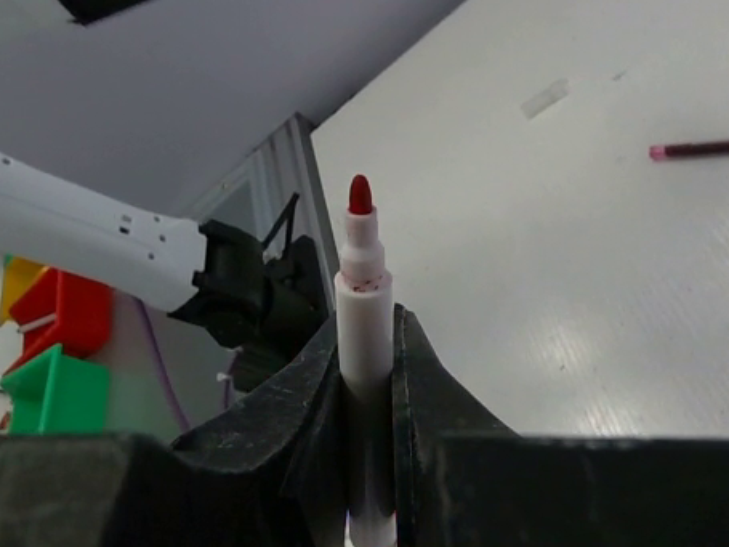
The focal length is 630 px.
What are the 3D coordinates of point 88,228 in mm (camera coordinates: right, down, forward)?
(-195, -32, 455)

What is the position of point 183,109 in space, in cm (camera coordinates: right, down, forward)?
(-21.5, -19.5, 75.2)

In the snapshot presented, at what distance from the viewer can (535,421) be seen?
43.8 centimetres

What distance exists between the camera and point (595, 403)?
414 millimetres

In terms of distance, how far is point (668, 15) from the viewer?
1.582ft

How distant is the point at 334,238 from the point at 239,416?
0.58 m

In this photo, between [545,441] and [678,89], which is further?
[678,89]

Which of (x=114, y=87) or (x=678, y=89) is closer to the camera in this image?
(x=678, y=89)

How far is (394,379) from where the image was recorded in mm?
100

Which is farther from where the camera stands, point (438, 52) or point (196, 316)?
point (438, 52)

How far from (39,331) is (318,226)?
52.7 centimetres

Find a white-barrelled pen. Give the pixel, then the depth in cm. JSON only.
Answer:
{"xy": [364, 295], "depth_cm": 9.6}

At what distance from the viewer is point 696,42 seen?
45.6 centimetres

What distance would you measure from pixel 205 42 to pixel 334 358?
66.2 centimetres

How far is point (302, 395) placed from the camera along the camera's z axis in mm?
92

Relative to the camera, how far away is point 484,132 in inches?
22.43

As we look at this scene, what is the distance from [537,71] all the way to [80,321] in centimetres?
65.6

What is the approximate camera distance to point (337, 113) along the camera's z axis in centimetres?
74.2
